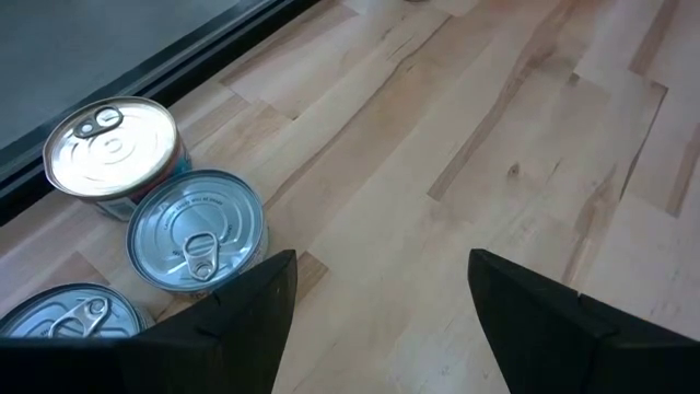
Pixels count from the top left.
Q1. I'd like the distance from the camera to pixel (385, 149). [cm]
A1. 30.5 centimeters

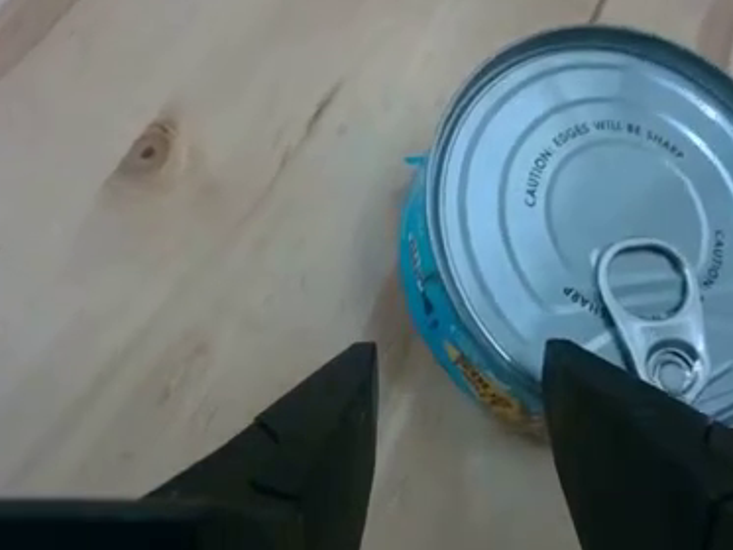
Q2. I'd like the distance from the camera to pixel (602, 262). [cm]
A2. 11.4 centimeters

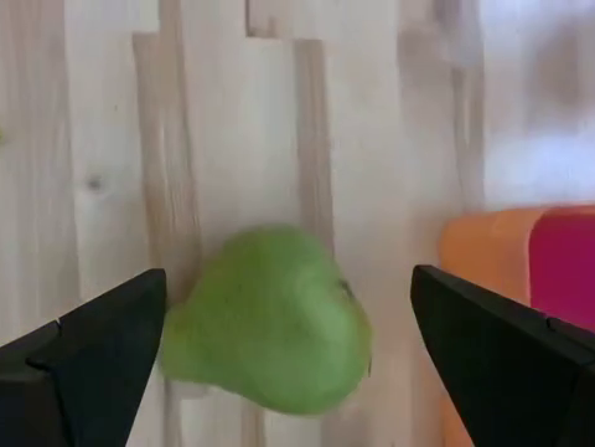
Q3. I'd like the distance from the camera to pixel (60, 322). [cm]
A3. 7.0 centimeters

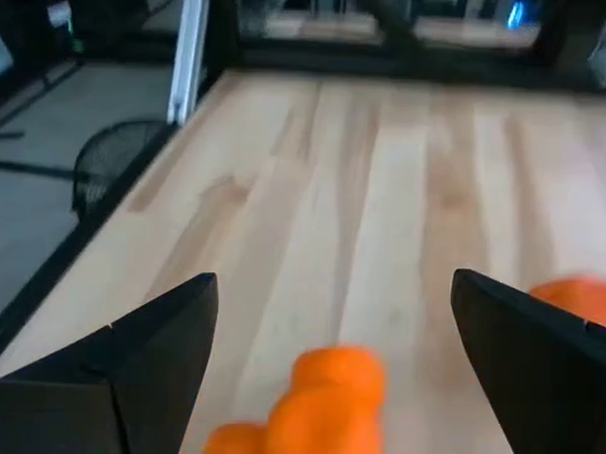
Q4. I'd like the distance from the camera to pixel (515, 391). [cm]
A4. 8.2 centimeters

